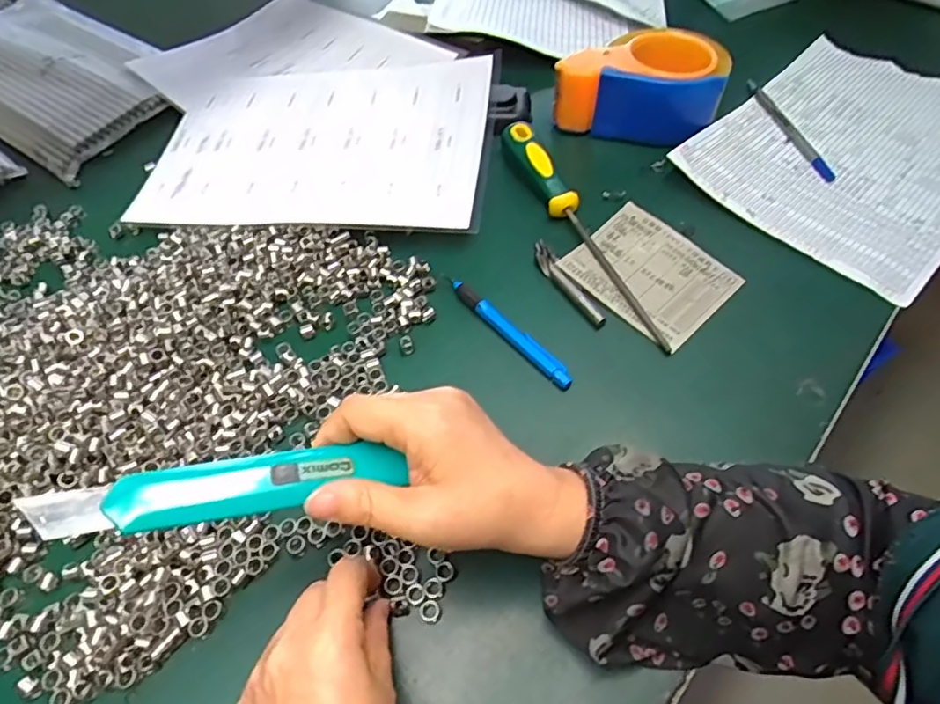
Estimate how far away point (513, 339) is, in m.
0.41
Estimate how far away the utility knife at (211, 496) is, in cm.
24.7
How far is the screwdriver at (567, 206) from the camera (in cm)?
45.4
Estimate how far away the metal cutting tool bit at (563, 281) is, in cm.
43.5
